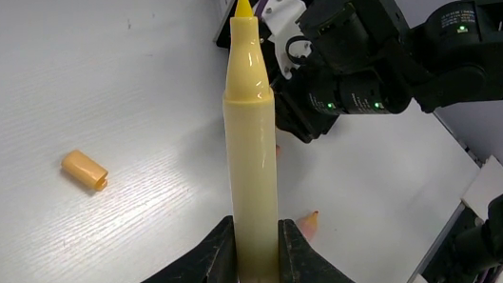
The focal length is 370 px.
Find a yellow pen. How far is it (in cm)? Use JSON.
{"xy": [248, 102], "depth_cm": 9.8}
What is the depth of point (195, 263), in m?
0.096
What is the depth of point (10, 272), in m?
0.312
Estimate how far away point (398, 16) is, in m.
0.311
